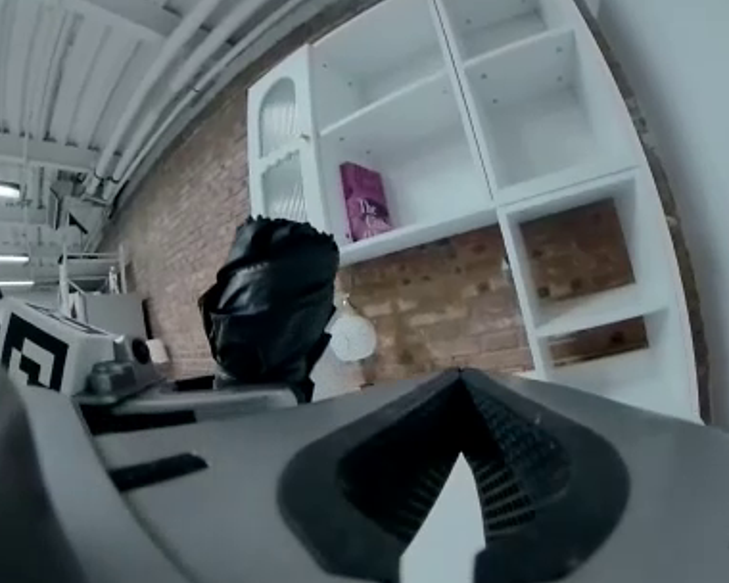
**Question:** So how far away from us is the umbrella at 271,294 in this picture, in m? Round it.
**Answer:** 0.17 m

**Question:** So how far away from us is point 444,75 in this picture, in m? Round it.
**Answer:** 0.52 m

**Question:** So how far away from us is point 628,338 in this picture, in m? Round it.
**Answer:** 0.62 m

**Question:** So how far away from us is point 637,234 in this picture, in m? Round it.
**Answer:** 0.42 m

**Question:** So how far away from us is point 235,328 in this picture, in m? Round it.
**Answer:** 0.17 m

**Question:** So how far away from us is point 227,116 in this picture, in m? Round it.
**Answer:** 1.61 m

